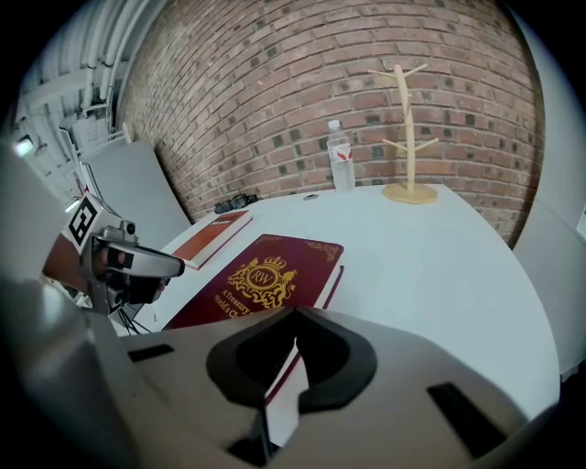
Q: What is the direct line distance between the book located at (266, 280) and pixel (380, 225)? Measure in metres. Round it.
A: The vector from the book located at (266, 280) to pixel (380, 225) has a length of 0.24 meters.
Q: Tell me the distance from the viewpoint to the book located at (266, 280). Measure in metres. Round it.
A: In camera coordinates, the book located at (266, 280) has a depth of 0.16 meters.
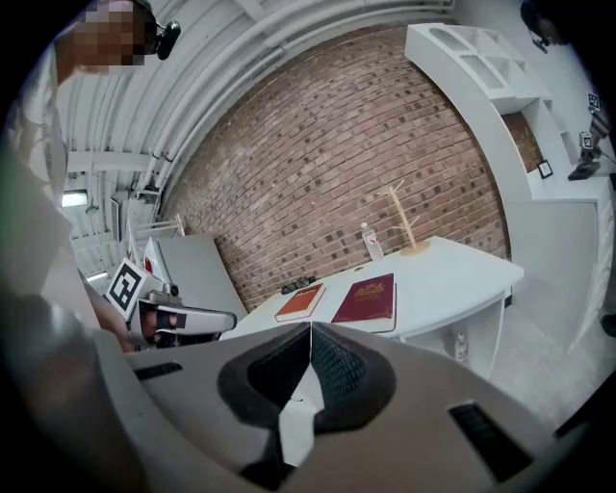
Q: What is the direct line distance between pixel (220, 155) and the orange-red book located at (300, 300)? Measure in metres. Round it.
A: The vector from pixel (220, 155) to the orange-red book located at (300, 300) has a length of 1.46 meters.
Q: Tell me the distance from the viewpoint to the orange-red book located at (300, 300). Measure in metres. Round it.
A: In camera coordinates, the orange-red book located at (300, 300) has a depth of 0.64 meters.
